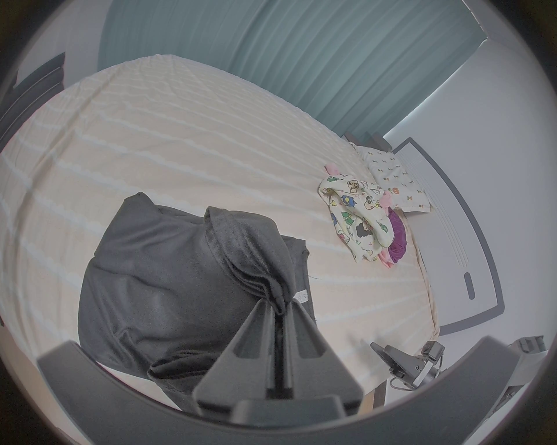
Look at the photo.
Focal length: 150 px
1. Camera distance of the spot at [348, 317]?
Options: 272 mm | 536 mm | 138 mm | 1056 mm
272 mm
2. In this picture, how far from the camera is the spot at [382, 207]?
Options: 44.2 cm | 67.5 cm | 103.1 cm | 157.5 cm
44.2 cm
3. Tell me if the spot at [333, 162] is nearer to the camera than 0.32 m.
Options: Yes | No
No
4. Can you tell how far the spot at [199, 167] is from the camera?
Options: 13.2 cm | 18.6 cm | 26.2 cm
26.2 cm
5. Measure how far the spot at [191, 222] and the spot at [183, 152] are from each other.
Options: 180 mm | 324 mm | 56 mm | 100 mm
180 mm
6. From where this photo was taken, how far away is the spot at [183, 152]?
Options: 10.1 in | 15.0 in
10.1 in
